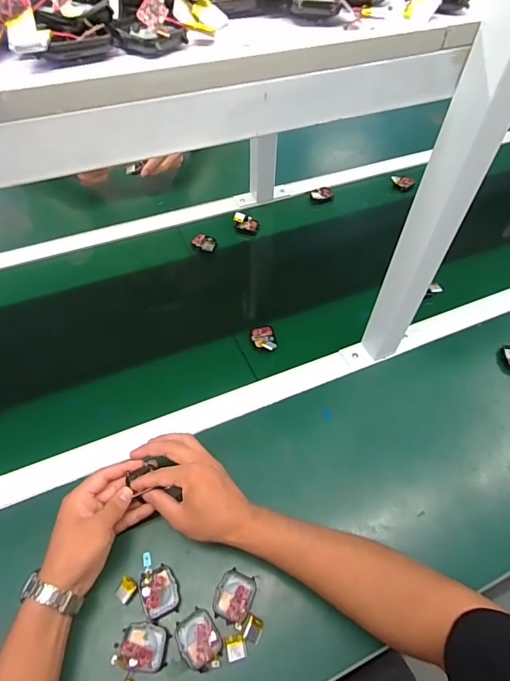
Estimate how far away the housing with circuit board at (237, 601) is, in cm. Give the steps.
Opposite edges: (251, 577), (227, 624)
Actual span ≈ 5.6 cm
Span in the image = √((251 − 227)² + (624 − 577)²) = 53 px
Focal length ≈ 410 px
Depth = focal length × actual span / span in the image = 410 × 5.6 / 53 = 43.3 cm
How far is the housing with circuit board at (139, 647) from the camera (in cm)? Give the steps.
Opposite edges: (115, 646), (166, 646)
Actual span ≈ 5.2 cm
Span in the image = 166 − 115 = 51 px
Depth = focal length × actual span / span in the image = 410 × 5.2 / 51 = 41.8 cm
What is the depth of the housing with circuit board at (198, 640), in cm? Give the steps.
Opposite edges: (186, 617), (211, 667)
Actual span ≈ 5.6 cm
Span in the image = √((211 − 186)² + (667 − 617)²) = 56 px
Depth = focal length × actual span / span in the image = 410 × 5.6 / 56 = 41.0 cm
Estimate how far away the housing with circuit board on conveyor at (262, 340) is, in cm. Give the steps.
Opposite edges: (250, 338), (275, 338)
Actual span ≈ 4.0 cm
Span in the image = 275 − 250 = 25 px
Depth = focal length × actual span / span in the image = 410 × 4.0 / 25 = 65.6 cm
